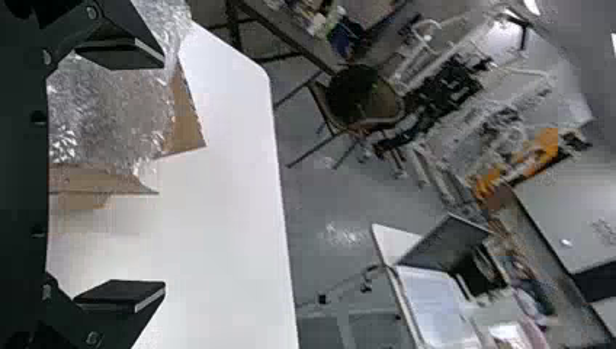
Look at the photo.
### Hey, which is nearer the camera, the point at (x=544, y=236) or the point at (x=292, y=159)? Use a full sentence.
Between the point at (x=544, y=236) and the point at (x=292, y=159), the one closer to the camera is the point at (x=292, y=159).

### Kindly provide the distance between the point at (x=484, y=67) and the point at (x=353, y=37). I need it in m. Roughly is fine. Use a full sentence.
The segment joining the point at (x=484, y=67) and the point at (x=353, y=37) has a length of 2.4m.

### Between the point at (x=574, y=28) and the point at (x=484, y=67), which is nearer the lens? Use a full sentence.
Of the point at (x=484, y=67) and the point at (x=574, y=28), the one in front from the camera's view is the point at (x=484, y=67).

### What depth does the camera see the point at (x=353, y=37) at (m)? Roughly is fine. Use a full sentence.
The point at (x=353, y=37) appears at a camera distance of 4.7m.

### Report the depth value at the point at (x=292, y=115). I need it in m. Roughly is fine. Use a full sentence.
From the lens, the point at (x=292, y=115) is about 2.6m away.

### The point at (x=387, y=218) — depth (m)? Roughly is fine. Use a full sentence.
Seen from the camera, the point at (x=387, y=218) lies at a depth of 2.9m.

